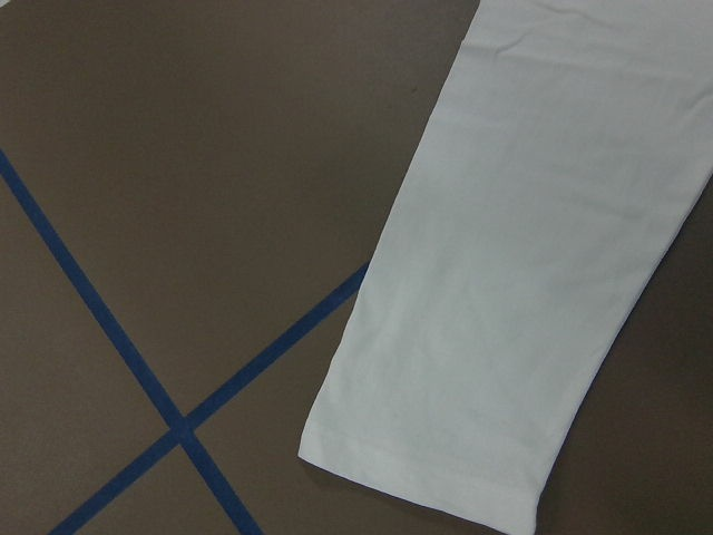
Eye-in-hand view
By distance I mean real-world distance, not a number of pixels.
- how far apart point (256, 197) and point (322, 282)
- 76 mm
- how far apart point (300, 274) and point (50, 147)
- 220 mm
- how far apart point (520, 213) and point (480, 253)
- 36 mm
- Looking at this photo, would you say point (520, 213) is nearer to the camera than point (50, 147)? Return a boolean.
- True
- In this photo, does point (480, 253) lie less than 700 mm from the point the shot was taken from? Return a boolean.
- True
